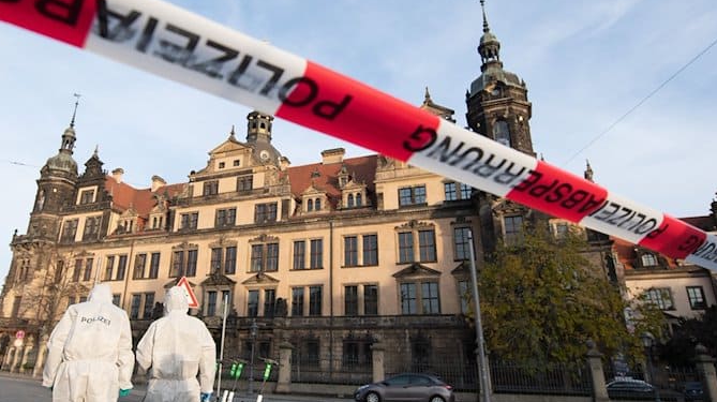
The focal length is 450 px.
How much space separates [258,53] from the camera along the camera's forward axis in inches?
88.5

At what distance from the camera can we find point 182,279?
796 cm

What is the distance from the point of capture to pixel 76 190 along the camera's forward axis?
43.5m

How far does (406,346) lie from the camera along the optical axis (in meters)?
26.6

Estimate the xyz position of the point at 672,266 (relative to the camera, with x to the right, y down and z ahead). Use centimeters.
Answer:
(2813, 589, 4142)

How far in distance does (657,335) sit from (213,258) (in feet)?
91.2

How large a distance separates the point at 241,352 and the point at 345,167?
599 inches

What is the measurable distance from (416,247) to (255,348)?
501 inches

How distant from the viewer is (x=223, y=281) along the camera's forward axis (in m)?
32.0

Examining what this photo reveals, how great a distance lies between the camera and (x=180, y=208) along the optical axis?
36.3 m

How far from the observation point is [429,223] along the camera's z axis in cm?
2931

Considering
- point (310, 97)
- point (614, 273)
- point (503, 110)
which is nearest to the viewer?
point (310, 97)

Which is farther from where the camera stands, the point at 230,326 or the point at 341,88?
the point at 230,326

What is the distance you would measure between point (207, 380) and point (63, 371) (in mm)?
1503

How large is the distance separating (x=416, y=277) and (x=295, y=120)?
26.6 metres

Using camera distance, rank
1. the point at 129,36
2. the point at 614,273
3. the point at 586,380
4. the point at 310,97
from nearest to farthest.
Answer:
the point at 129,36 → the point at 310,97 → the point at 586,380 → the point at 614,273

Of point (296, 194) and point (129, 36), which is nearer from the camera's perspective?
point (129, 36)

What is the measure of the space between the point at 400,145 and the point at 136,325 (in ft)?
117

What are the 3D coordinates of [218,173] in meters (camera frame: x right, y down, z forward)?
(-11.37, -2.24, 36.26)

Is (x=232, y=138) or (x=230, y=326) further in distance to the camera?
(x=232, y=138)

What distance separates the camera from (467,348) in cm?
2551

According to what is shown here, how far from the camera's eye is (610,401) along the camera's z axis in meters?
17.2

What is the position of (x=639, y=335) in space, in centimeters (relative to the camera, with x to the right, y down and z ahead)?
(1248, 598, 2046)
